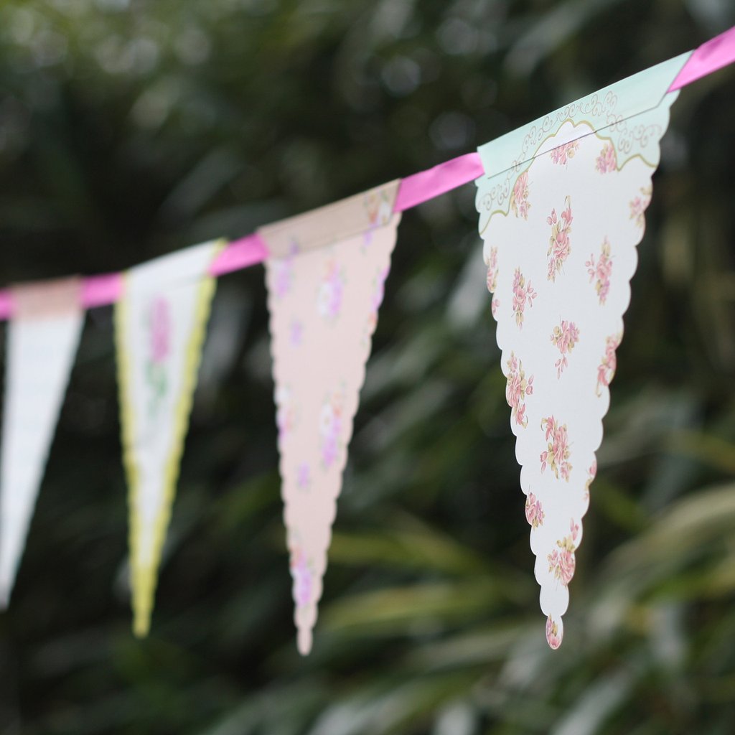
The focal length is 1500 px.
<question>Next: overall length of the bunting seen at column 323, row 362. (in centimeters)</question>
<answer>about 24.6 cm</answer>
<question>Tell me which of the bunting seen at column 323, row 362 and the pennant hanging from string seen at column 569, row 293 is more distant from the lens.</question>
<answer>the bunting</answer>
